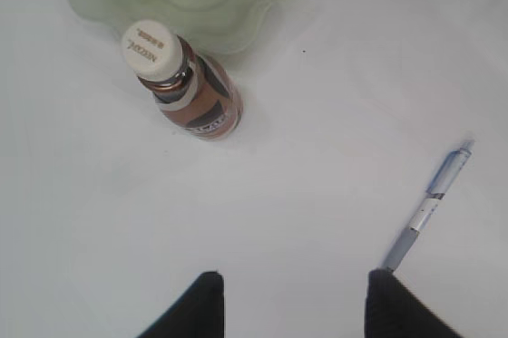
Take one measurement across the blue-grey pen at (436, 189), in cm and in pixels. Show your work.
Actual size ~ 13.6 cm
Edge pixels: (385, 269), (468, 140)
Apparent size = sqrt((468 - 385)**2 + (269 - 140)**2) = 153 px
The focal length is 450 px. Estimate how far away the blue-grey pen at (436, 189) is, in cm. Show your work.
Depth = focal length * actual size / apparent size = 450 * 13.6 / 153 = 40.0 cm
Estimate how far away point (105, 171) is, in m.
0.419
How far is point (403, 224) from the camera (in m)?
0.399
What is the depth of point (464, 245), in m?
0.395
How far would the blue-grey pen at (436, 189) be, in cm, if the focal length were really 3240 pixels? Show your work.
Depth = focal length * actual size / apparent size = 3240 * 13.6 / 153 = 288.0 cm
